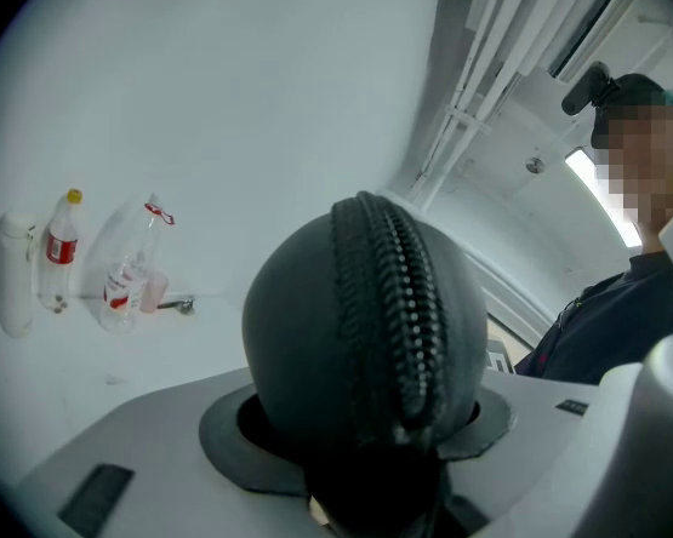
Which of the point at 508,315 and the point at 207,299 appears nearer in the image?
the point at 207,299

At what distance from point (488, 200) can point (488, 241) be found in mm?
637

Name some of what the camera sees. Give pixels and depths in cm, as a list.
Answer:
- zipper teeth (398,309): 5.3 cm
- case (308,348): 5.6 cm

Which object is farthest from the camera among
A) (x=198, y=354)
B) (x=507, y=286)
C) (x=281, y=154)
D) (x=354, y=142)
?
(x=507, y=286)

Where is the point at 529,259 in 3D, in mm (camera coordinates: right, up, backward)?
(2773, 130, -1805)

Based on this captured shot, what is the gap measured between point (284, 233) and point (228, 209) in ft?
1.252

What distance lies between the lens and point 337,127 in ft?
2.327

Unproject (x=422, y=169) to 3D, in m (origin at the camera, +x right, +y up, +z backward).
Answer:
(1.078, 1.298, -2.002)

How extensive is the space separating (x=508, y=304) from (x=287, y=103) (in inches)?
117.15

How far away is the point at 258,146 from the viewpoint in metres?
0.482

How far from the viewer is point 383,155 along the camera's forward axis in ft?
4.515

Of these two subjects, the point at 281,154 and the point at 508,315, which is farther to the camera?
the point at 508,315

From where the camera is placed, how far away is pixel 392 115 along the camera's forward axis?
3.340 ft

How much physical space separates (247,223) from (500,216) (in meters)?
2.988

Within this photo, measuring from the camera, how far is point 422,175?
204.5 cm

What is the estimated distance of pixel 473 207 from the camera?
6.553 feet

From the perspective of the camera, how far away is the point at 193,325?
19.31 inches

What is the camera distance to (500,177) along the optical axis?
5.968 ft
